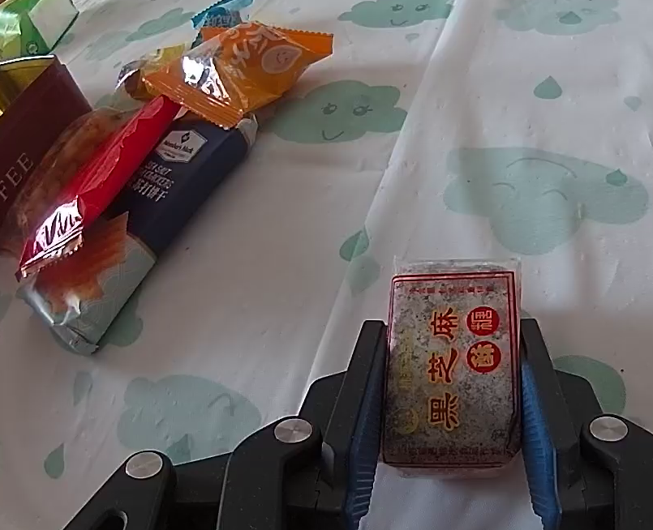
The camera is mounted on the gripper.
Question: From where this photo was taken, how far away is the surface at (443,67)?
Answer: Roughly 20.6 centimetres.

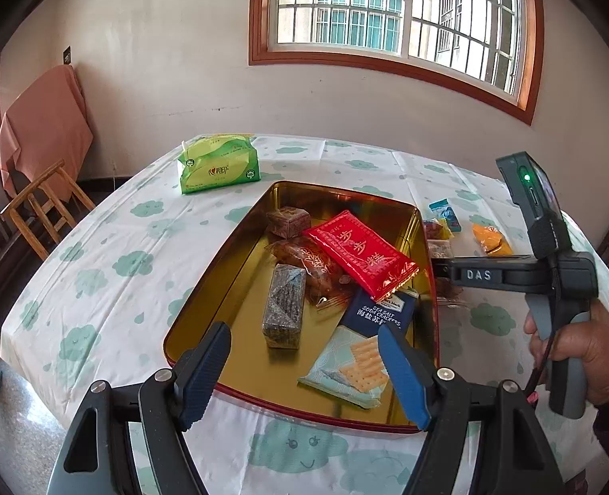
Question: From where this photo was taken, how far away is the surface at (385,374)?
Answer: Roughly 15.4 centimetres.

